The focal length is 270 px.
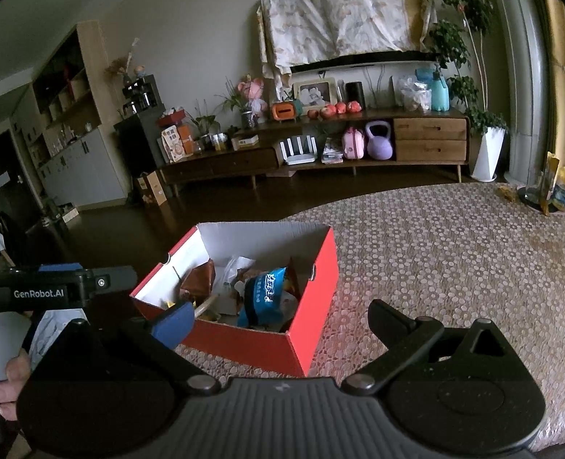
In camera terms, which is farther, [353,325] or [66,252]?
[66,252]

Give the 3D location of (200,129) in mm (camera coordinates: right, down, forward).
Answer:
(-755, -929, 2306)

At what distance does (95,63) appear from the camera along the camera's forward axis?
1.983 m

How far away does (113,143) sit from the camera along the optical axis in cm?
245.6

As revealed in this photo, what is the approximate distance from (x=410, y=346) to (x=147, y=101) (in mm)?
2844

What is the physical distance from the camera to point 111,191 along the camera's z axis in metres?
2.772

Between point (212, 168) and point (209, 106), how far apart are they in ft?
1.967

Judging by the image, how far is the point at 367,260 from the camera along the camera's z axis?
0.492m

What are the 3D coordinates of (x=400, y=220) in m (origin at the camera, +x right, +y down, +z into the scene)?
(0.265, -0.021, 0.573)

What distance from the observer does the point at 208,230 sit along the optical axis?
531mm

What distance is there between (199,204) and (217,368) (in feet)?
6.488

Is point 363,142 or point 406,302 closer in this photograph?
point 406,302

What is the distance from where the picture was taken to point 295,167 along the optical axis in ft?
6.491

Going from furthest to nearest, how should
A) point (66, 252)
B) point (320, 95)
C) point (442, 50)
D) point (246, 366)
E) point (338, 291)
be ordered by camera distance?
1. point (66, 252)
2. point (320, 95)
3. point (442, 50)
4. point (338, 291)
5. point (246, 366)

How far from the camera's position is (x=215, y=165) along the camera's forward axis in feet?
7.066

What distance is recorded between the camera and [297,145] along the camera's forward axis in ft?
6.561

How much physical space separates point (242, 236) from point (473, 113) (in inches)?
67.06

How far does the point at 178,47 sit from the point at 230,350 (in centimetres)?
255.8

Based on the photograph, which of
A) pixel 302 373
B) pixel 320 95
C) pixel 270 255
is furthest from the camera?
pixel 320 95

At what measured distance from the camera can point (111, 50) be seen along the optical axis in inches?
79.40

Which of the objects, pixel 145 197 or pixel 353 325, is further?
pixel 145 197

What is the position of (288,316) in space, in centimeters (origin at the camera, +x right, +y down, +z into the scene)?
(0.8, 11.8, 35.3)

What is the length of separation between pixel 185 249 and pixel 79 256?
2.329 meters
